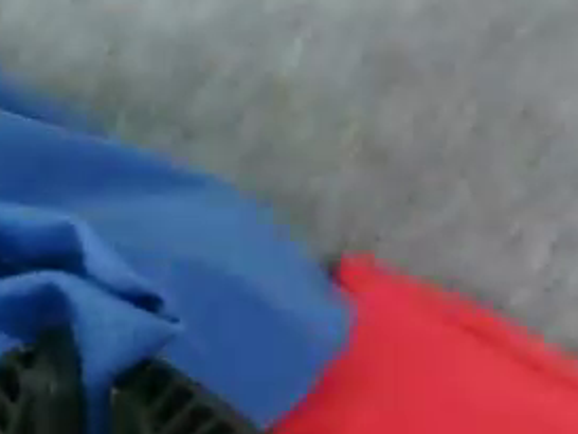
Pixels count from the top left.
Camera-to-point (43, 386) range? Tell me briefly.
Around 11.5 cm.
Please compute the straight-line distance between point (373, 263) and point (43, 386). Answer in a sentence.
I get 17.4 cm.
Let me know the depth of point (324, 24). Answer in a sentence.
The camera is 28.1 cm from point (324, 24).
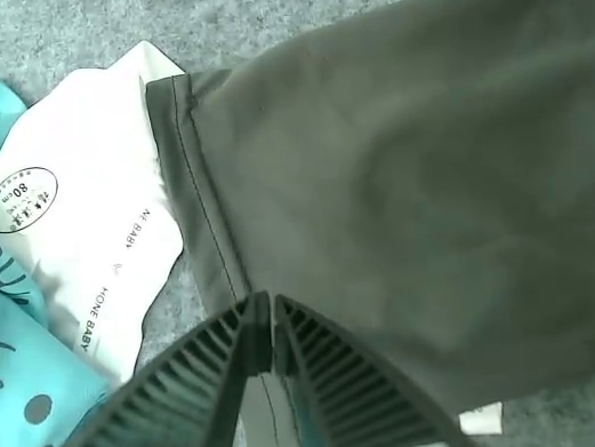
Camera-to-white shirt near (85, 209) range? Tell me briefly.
Around 21.9 cm.
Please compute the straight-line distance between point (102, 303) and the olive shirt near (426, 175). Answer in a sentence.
I get 14.4 cm.
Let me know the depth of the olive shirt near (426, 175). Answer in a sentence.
The camera is 20.1 cm from the olive shirt near (426, 175).
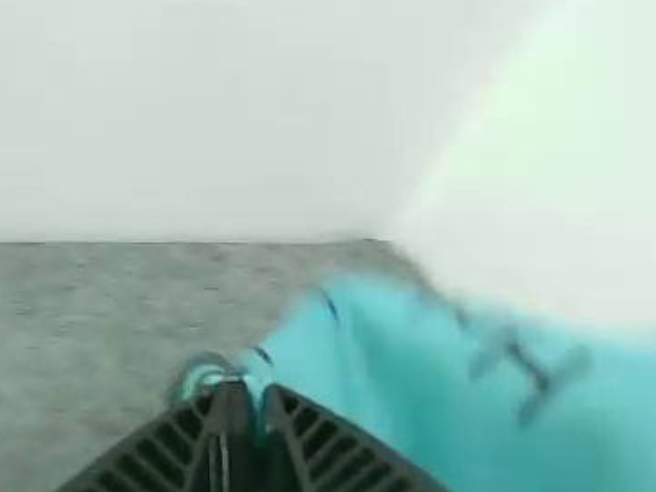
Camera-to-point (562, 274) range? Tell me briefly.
Around 54.7 cm.
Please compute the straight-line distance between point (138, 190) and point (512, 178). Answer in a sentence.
I get 26.7 cm.
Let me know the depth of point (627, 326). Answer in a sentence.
The camera is 52.0 cm from point (627, 326).
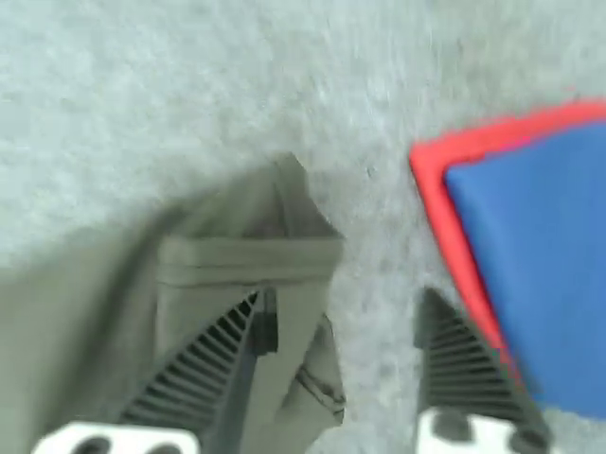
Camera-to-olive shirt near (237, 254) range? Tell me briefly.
Around 16.7 cm.
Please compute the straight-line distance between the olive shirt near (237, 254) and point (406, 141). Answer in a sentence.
I get 14.5 cm.
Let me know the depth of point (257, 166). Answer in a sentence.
The camera is 23.6 cm from point (257, 166).
